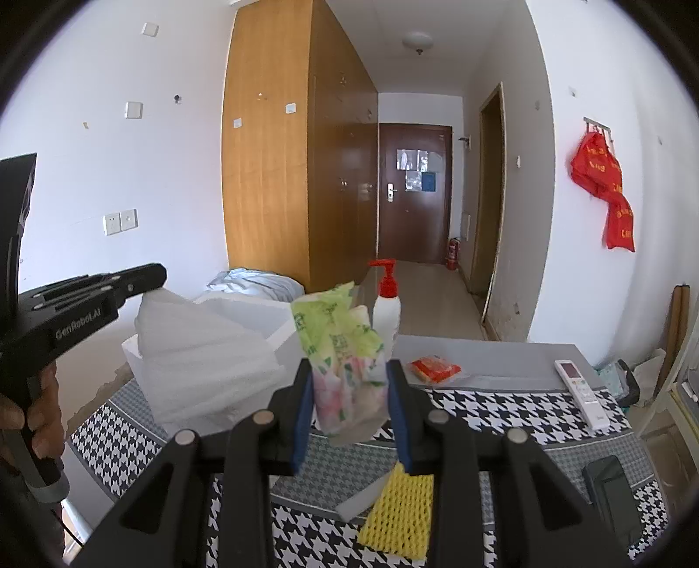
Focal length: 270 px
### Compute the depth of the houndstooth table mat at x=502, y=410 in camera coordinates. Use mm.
approximately 339 millimetres

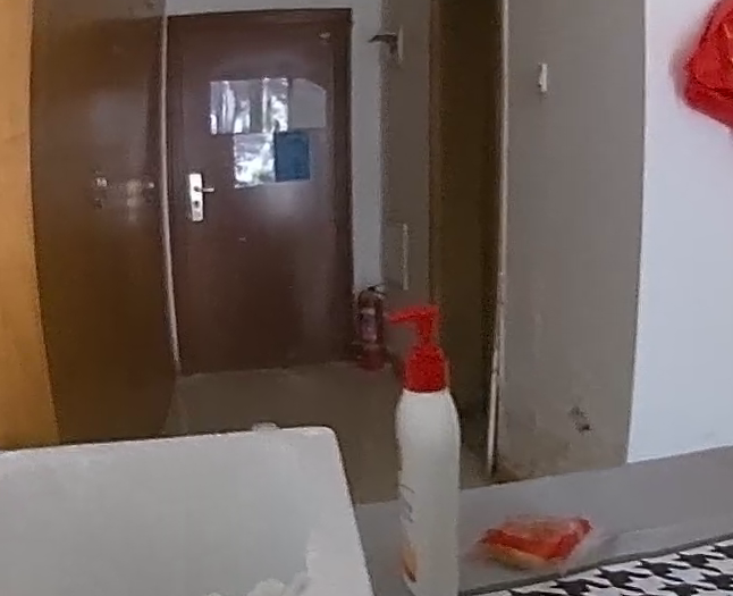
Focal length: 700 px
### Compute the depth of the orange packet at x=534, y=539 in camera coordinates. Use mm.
approximately 480 millimetres

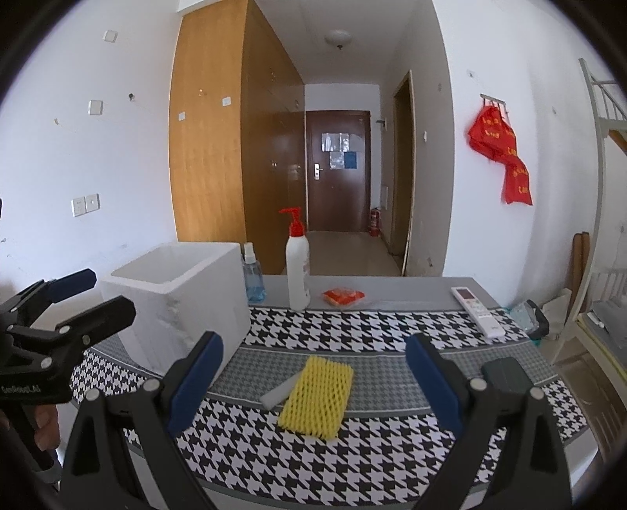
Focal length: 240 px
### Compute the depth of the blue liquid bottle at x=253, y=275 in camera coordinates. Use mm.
approximately 495 millimetres

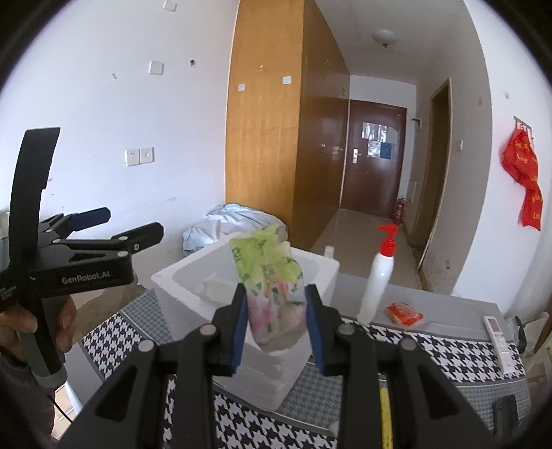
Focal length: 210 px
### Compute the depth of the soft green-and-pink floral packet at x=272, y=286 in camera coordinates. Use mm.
approximately 114 millimetres

